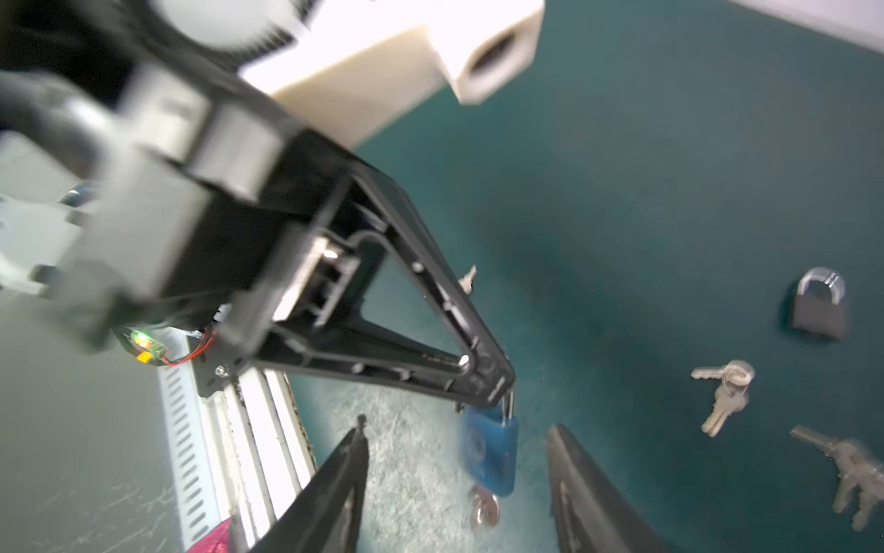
If the photo is rotated 180 degrees, on which side of the blue padlock at 490,450 does the black padlock at 817,306 appear, left or right?

Left.

With x counting up from the image's left edge, would assigning the blue padlock at 490,450's x to the black padlock at 817,306 by mistake give an x that is too large or too small?

Too small.

